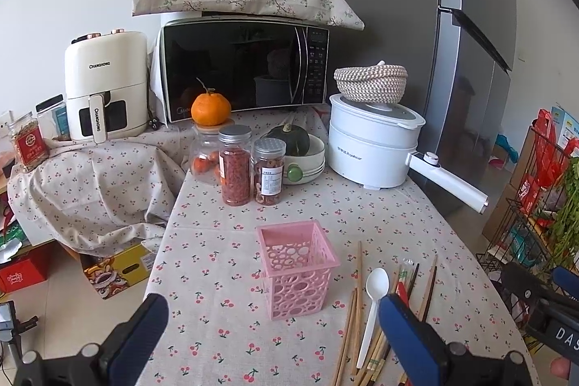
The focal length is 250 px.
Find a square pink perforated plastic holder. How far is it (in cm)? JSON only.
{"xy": [300, 258], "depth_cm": 33.6}
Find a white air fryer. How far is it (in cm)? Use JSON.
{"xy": [105, 67], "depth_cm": 39.7}
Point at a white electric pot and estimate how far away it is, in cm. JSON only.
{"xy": [372, 140], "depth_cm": 46.6}
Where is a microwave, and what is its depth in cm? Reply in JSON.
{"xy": [259, 61], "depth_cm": 52.8}
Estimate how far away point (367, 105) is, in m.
0.496
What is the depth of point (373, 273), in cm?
34.9
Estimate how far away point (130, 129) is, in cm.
53.0
